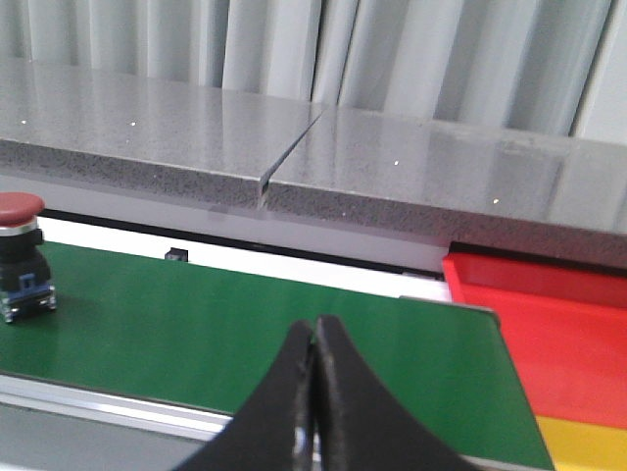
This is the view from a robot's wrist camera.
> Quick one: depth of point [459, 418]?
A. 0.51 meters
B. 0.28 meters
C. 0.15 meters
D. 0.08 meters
B
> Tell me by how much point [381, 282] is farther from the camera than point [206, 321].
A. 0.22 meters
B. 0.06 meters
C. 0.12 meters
A
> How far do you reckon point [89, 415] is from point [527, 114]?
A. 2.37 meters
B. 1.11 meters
B
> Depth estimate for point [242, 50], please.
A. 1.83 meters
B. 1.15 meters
B
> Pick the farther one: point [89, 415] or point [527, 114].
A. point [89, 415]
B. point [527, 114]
B
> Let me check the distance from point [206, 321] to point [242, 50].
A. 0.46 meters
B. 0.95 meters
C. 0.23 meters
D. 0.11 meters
B
